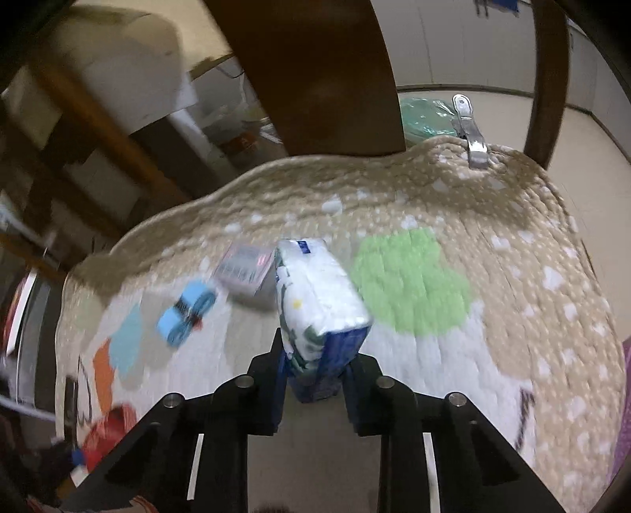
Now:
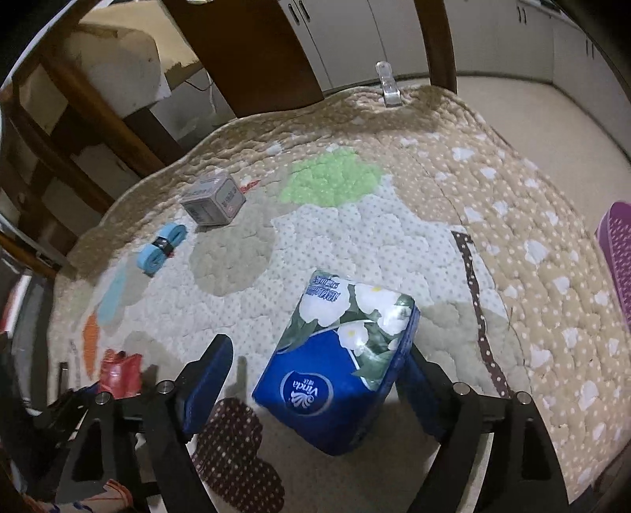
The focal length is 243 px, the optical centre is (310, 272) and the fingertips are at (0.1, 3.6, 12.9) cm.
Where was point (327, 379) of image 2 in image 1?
out of view
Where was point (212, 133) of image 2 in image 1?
[251, 170]
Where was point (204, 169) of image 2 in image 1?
[238, 212]
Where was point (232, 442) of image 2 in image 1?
out of view
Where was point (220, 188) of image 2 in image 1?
[266, 275]
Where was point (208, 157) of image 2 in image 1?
[245, 199]
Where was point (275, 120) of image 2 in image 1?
[338, 169]
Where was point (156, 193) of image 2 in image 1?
[176, 231]
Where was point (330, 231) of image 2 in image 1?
[406, 371]
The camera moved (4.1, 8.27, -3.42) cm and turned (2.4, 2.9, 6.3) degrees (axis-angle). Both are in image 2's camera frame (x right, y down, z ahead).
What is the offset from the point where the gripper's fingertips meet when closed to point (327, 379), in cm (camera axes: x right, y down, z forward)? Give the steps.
In image 1: out of view, so can't triangulate
Depth ≈ 8.5 cm
Right of the camera ≈ 0.6 cm
Down from the camera ≈ 4.1 cm
From the fingertips = (right, down, depth) − fingertips = (0.6, 4.1, 8.5) − (0.1, 3.6, 12.9) = (0.5, 0.5, -4.4) cm
If I closed now, would that point be between the fingertips? maybe
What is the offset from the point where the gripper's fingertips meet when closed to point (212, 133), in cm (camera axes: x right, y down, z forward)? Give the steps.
In image 1: (251, 170)
Lens distortion: too large to triangulate
Depth ≈ 21.7 cm
Right of the camera ≈ -10.7 cm
Down from the camera ≈ -15.1 cm
From the fingertips = (right, down, depth) − fingertips = (-10.7, -15.1, 21.7) − (0.1, 3.6, 12.9) = (-10.8, -18.7, 8.8) cm
If I closed now, would that point be between the fingertips? no
